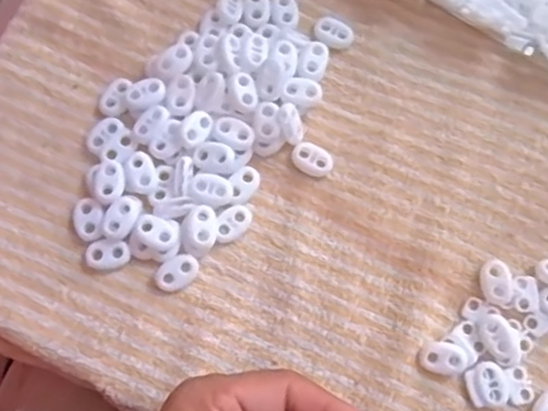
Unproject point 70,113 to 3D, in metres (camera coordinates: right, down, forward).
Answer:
(-0.110, -0.050, 0.354)

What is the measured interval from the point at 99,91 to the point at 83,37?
0.110 feet

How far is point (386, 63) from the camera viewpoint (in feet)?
1.204

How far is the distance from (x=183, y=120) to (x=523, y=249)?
0.189 meters

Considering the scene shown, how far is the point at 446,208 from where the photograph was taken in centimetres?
34.8

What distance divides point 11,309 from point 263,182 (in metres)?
0.143

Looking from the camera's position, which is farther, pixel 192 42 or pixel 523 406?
pixel 192 42

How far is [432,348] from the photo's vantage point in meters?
0.325

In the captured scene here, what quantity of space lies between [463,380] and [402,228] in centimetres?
8.1

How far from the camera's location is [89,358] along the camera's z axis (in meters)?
0.322

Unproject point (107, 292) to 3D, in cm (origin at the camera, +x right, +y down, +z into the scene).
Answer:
(-8.4, 4.4, 33.1)

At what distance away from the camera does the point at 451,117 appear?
0.363m

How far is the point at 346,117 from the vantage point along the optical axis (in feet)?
1.181

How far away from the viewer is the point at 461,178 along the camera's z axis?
0.353 metres

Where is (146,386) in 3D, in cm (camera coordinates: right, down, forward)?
(-6.3, 8.9, 32.2)

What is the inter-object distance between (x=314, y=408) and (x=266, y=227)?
4.01 inches

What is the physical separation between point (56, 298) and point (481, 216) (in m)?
0.225

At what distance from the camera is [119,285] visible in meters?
0.331

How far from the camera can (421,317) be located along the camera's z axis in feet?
1.085
